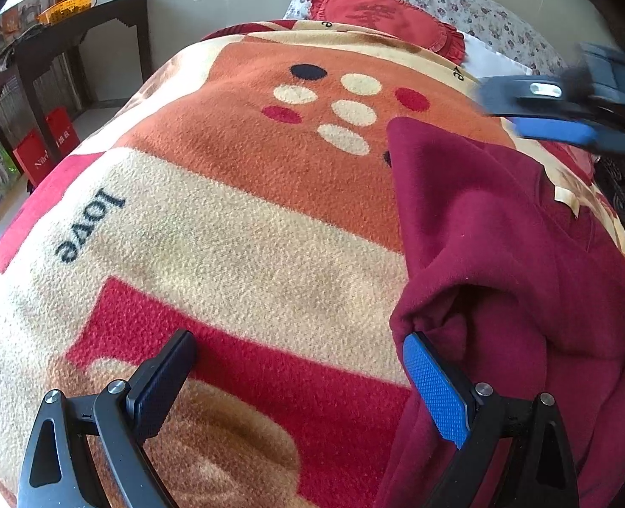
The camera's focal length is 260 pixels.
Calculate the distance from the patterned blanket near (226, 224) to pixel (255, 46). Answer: 258 mm
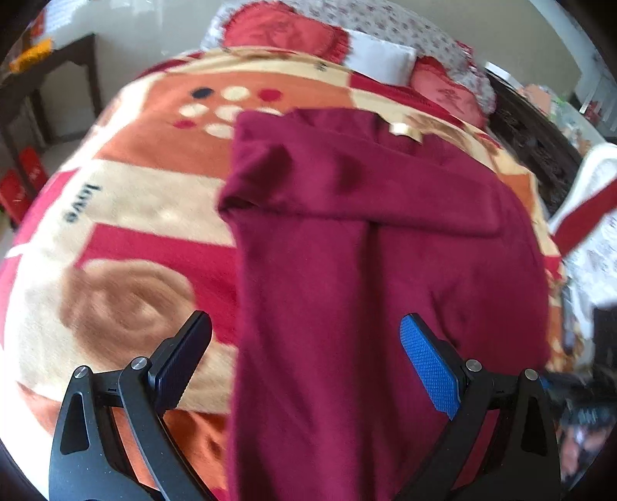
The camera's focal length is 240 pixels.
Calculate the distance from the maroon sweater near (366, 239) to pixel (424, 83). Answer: 911 mm
